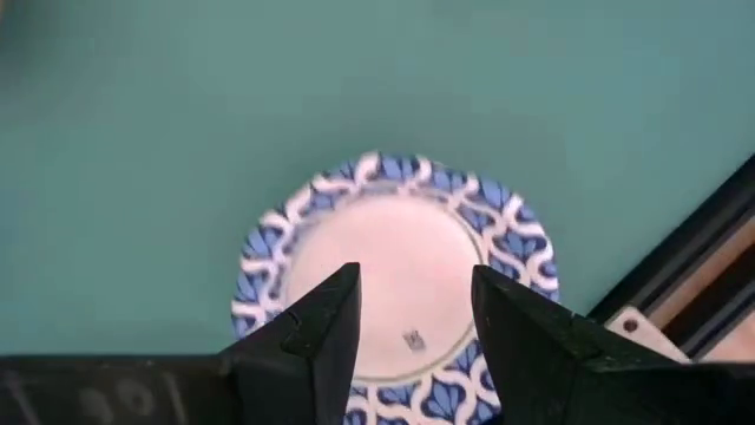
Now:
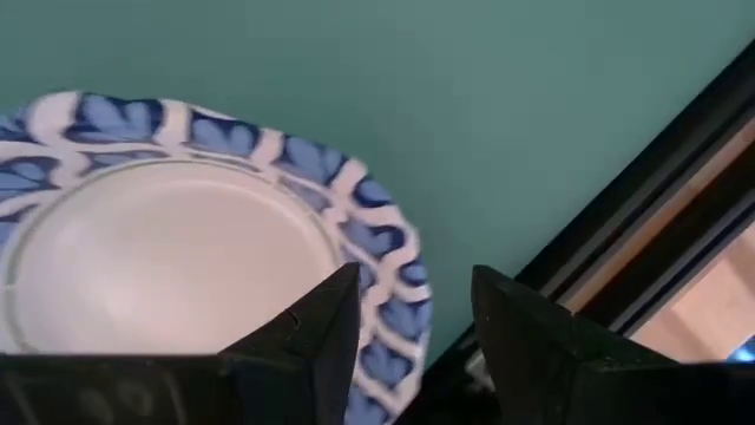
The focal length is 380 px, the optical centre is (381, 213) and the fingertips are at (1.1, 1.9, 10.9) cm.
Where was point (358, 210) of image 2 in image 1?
[516, 225]
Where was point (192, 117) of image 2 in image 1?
[432, 166]
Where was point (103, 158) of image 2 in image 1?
[366, 192]
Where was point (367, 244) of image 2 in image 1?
[518, 249]
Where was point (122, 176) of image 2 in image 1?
[359, 203]
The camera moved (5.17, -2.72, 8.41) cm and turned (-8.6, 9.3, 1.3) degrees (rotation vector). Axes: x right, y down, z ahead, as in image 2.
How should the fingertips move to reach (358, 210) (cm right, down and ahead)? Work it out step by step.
Match in image 1: (516, 225)
Lens distortion: small
Corrected for the turn = (516, 225) rotated by (8.6, -9.3, -1.3) degrees = (450, 166)
Parallax in x = 450 - 358 = 92 px
Pixels from centre = 450 - 381 = 69 px
Depth = (focal length * move right - pixels from centre * move ahead) / parallax = (380 * 5.17 - 69 * 8.41) / 92 = (1964.6 - 580.29) / 92 = 1384.31 / 92 = 15.0 cm
Right of the camera = (x - centre x) * depth / focal length = (358 - 381) * 15.0 / 380 = -0.9 cm
Down from the camera = (y - centre y) * depth / focal length = (210 - 213) * 15.0 / 380 = -0.1 cm
Offset = (right, down, depth) - fingertips = (-0.9, -0.1, 15.0) - (1.1, 1.9, 10.9) = (-2.0, -2.0, 4.1) cm
Would the fingertips close on that exact spot? no
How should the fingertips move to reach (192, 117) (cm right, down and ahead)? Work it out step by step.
Match in image 1: (432, 166)
Lens distortion: small
Corrected for the turn = (432, 166) rotated by (8.6, -9.3, -1.3) degrees = (369, 107)
Parallax in x = 369 - 192 = 177 px
Pixels from centre = 369 - 381 = -12 px
Depth = (focal length * move right - pixels from centre * move ahead) / parallax = (380 * 5.17 - (-12) * 8.41) / 177 = (1964.6 - (-100.92)) / 177 = 2065.52 / 177 = 11.7 cm
Right of the camera = (x - centre x) * depth / focal length = (192 - 381) * 11.7 / 380 = -5.8 cm
Down from the camera = (y - centre y) * depth / focal length = (117 - 213) * 11.7 / 380 = -3.0 cm
Offset = (right, down, depth) - fingertips = (-5.8, -3.0, 11.7) - (1.1, 1.9, 10.9) = (-6.9, -4.9, 0.8) cm
Would the fingertips close on that exact spot? no
